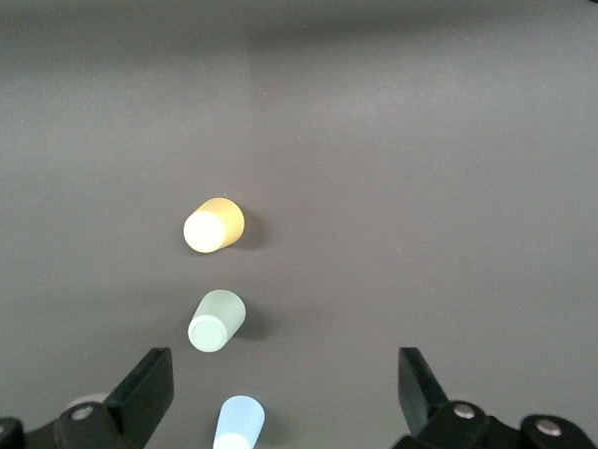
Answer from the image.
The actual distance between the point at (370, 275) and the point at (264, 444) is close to 0.353 m.
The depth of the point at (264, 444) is 0.666 m.
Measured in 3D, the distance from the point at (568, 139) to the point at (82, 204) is 0.742 m.
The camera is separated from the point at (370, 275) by 0.605 m.
